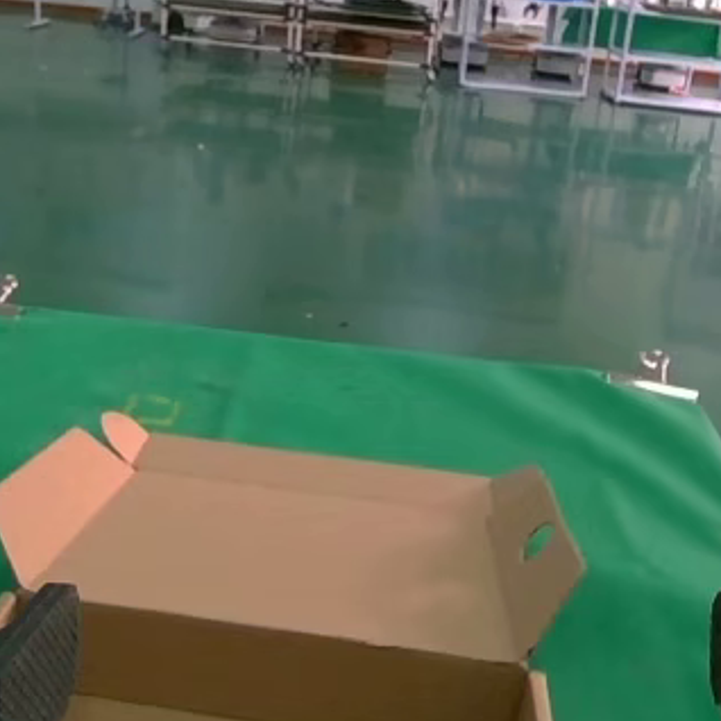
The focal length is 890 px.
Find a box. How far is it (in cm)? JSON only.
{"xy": [291, 577], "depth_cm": 48.7}
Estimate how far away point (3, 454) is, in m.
0.580
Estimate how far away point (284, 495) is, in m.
0.562
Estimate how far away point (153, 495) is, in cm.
54.6
